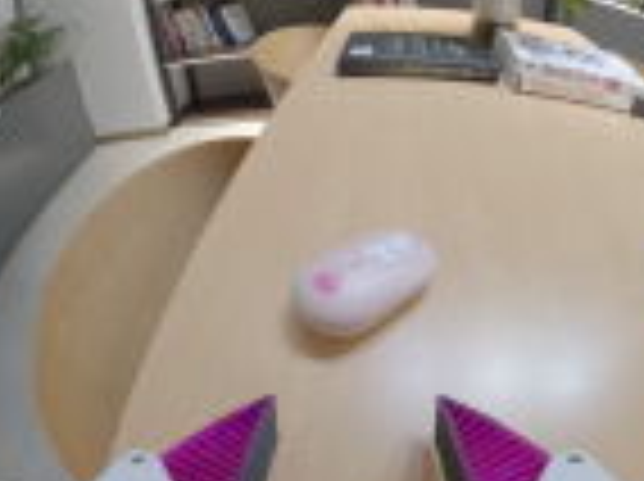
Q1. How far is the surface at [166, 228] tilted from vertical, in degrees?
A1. 27°

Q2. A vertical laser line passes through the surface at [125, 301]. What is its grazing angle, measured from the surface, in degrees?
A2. 33°

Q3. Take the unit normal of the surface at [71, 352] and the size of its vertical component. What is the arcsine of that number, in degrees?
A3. 25°

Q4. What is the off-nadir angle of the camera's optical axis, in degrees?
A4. 47°

